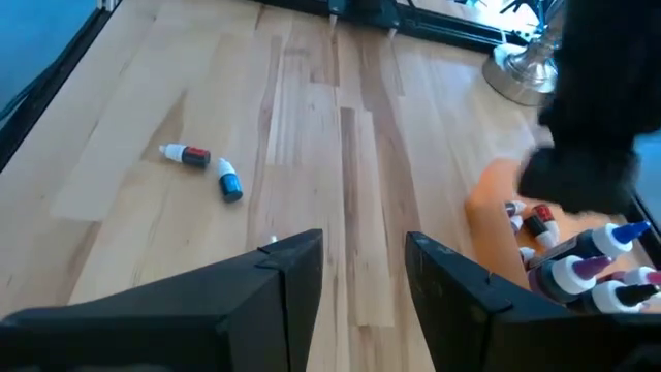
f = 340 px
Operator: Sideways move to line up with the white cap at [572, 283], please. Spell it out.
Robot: Right by seventeen centimetres
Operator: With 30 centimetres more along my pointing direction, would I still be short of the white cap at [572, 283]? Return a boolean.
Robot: False
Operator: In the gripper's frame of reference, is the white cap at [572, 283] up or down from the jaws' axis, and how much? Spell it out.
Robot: Down by eleven centimetres
